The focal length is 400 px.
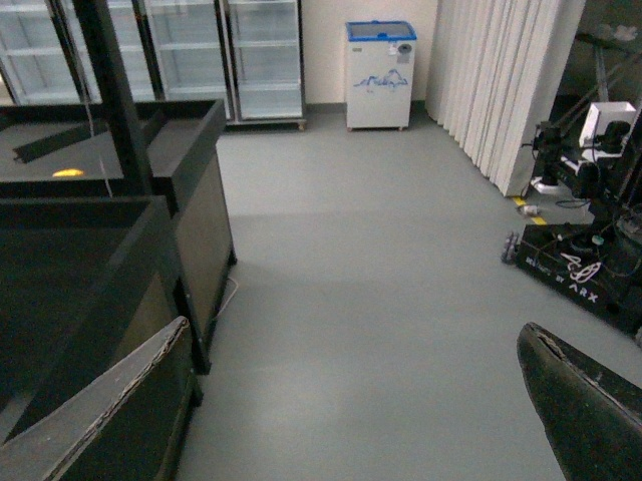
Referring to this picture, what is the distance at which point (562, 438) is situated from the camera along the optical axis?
0.274ft

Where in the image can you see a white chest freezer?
(379,76)

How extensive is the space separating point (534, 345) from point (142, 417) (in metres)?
0.087

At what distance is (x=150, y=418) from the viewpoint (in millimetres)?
80

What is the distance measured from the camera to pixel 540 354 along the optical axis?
90 mm

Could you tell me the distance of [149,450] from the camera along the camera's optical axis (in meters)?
0.081

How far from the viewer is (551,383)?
0.086m

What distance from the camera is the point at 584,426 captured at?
78 millimetres

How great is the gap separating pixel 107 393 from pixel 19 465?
16 millimetres

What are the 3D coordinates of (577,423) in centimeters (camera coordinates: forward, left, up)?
(7.9, -5.1, -3.6)

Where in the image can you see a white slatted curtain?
[503,80]

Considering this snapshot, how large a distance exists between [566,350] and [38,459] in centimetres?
9.8

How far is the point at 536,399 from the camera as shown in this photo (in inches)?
3.61

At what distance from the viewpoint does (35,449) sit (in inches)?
2.37

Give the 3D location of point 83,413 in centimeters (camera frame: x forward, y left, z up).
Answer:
(6.7, 4.0, -2.9)
